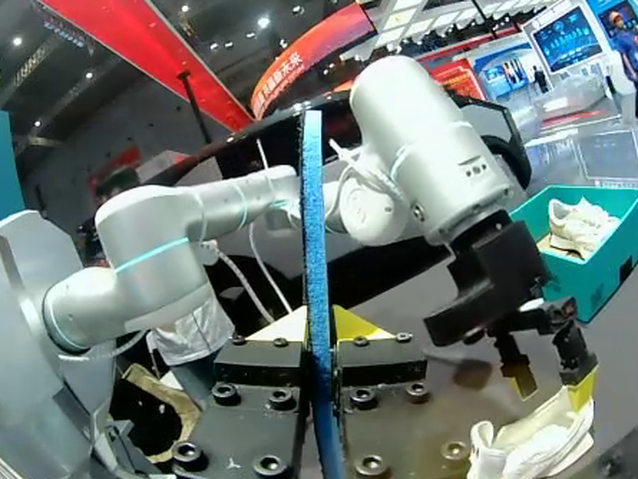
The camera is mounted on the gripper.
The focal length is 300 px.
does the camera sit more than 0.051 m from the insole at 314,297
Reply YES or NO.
YES
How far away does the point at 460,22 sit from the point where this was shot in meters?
5.83 m
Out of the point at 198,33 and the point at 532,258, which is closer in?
the point at 532,258
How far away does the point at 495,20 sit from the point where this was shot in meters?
5.61 m
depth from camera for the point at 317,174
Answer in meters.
0.11 m
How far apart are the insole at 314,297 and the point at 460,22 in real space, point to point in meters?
8.85 m
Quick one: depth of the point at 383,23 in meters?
5.77 m
